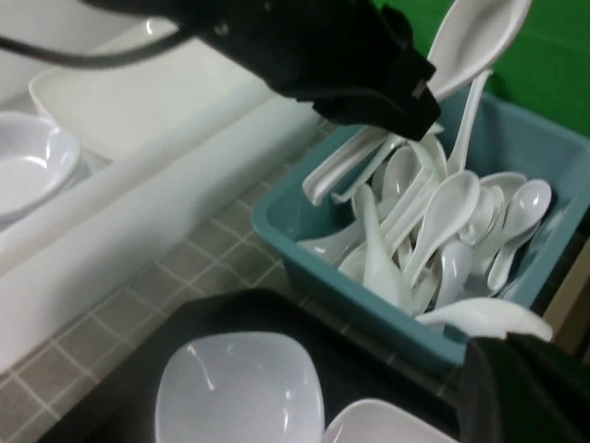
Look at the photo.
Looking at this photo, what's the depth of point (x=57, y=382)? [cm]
Maybe 46.2 centimeters.
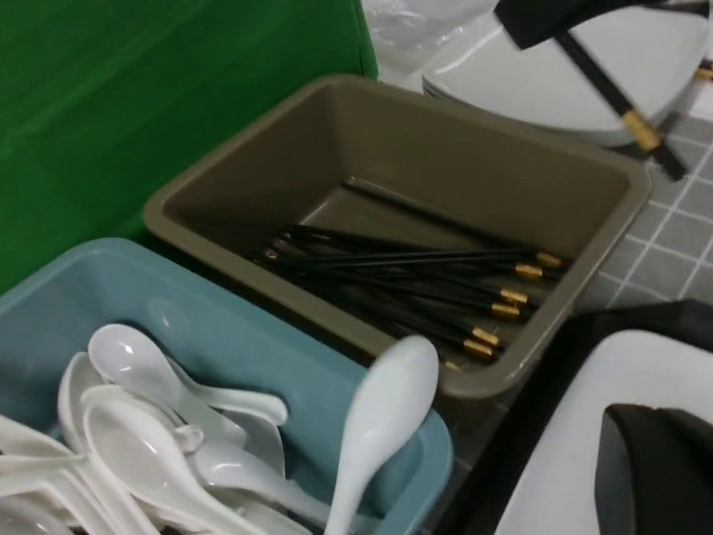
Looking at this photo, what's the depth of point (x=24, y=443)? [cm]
Maybe 41.1 centimeters.
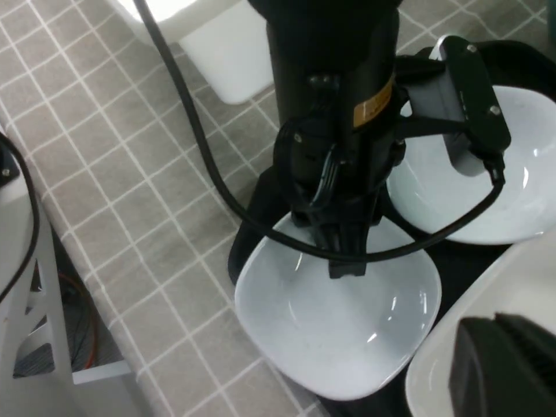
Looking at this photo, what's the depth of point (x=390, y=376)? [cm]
Maybe 32.7 centimeters.
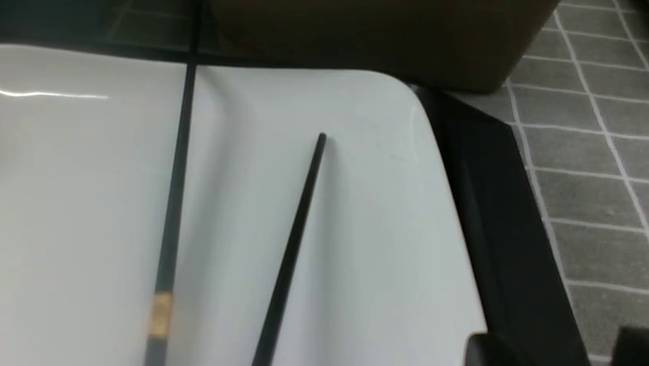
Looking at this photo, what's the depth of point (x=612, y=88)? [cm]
Maybe 42.3 centimeters.
